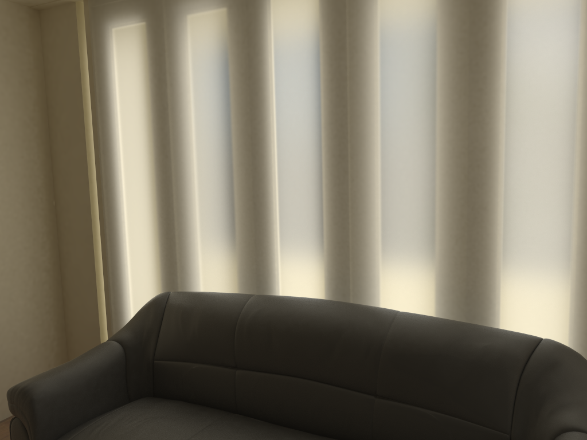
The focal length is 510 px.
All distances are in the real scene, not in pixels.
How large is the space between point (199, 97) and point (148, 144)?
458 millimetres

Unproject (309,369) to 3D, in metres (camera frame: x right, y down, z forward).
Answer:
(0.07, 0.64, 2.18)

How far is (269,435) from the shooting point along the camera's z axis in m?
2.08

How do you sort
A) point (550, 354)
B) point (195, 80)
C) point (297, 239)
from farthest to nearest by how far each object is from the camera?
1. point (195, 80)
2. point (297, 239)
3. point (550, 354)

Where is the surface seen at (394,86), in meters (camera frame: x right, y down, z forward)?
(0.46, -0.60, 2.29)

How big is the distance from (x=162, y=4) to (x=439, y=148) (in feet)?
5.72

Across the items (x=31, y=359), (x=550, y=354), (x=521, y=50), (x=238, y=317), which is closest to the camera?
(x=550, y=354)

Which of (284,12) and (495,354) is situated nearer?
(495,354)

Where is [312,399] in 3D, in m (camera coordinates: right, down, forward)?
(0.08, 0.76, 2.16)

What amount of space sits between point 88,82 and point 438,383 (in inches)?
108

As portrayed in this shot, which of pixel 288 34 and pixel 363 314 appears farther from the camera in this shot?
pixel 288 34

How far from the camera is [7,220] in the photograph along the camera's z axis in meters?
3.19

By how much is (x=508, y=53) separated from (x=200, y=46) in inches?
61.5

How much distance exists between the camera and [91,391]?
2.38 metres

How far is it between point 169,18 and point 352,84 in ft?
3.84

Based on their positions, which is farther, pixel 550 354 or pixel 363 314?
pixel 363 314

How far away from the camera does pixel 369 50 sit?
2.33 metres

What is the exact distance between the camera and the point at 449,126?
7.22 feet

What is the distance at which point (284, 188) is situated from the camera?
2616 millimetres

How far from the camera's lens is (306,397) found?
217cm

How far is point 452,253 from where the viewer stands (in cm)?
226

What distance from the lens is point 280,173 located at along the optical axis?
2.62m

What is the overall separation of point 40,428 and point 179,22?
2124 mm
